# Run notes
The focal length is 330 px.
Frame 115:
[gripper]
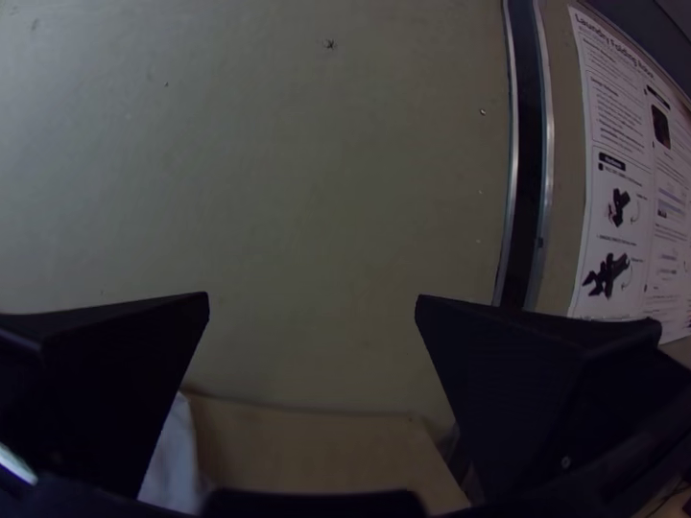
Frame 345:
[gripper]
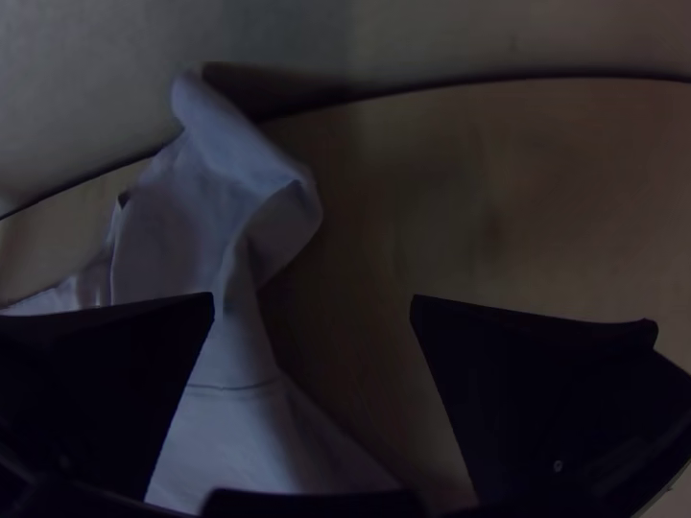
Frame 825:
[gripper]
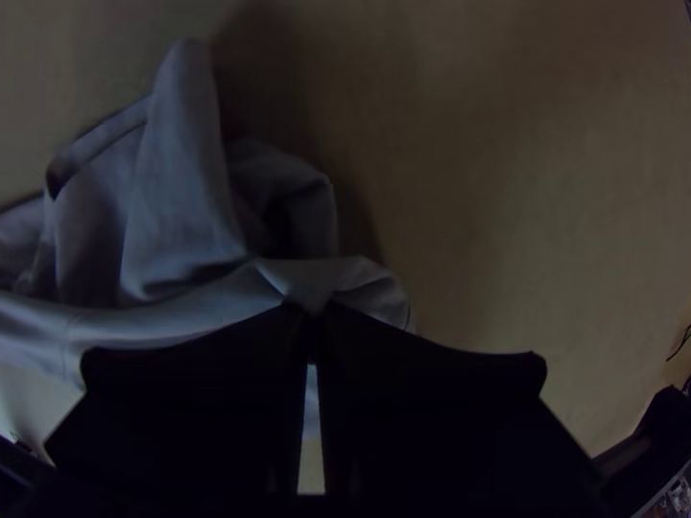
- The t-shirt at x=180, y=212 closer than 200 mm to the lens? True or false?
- True.
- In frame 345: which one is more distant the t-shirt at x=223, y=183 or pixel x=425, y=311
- Of the t-shirt at x=223, y=183 and pixel x=425, y=311, the more remote from the camera is the t-shirt at x=223, y=183.
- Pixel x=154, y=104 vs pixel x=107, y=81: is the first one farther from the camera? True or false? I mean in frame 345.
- True.
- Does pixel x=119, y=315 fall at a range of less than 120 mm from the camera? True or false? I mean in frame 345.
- True.
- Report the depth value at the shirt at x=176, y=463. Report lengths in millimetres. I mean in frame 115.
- The z-distance from the camera to the shirt at x=176, y=463 is 323 mm.
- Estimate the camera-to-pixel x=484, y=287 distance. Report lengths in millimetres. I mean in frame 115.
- Pixel x=484, y=287 has a depth from the camera of 585 mm.
